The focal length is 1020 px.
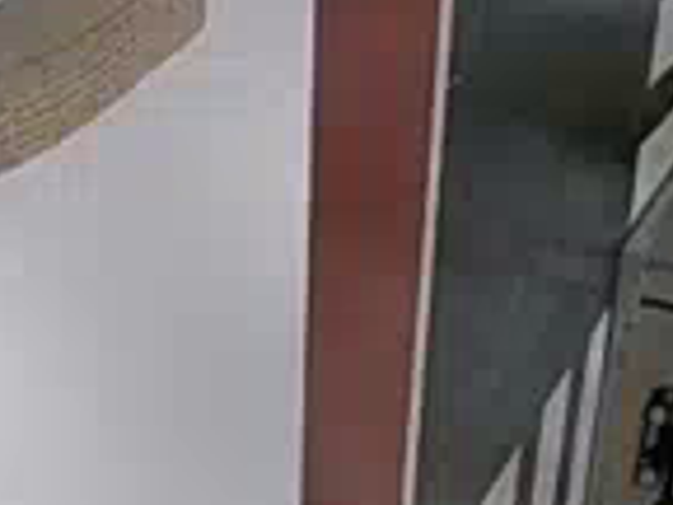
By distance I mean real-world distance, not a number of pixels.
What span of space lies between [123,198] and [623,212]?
5874mm

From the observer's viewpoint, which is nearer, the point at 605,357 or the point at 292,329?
the point at 292,329

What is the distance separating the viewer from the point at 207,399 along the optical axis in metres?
0.632

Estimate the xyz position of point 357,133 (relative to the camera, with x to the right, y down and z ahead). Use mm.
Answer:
(49, -339, 2874)

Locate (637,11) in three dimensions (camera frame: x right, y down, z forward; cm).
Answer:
(157.4, -128.9, 554.2)

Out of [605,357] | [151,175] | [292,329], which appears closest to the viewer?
[151,175]

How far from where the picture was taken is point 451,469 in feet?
13.335

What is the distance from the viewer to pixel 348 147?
2.846m

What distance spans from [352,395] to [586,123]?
7.599 ft

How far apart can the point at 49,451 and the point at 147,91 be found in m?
0.188

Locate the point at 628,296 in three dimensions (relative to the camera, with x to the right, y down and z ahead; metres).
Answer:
(1.758, 0.254, 6.587)

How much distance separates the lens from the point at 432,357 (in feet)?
11.918

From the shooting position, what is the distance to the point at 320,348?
2.991 m

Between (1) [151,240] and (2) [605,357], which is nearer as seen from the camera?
(1) [151,240]

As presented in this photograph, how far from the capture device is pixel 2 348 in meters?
0.452

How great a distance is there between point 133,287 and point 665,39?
6328 millimetres

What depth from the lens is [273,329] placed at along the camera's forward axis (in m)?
0.686

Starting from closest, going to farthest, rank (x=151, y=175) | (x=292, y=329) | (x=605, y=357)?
(x=151, y=175)
(x=292, y=329)
(x=605, y=357)

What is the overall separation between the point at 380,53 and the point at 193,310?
2.356m

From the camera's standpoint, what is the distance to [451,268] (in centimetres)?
362.6

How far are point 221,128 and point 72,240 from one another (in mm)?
133

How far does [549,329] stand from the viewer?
5038mm
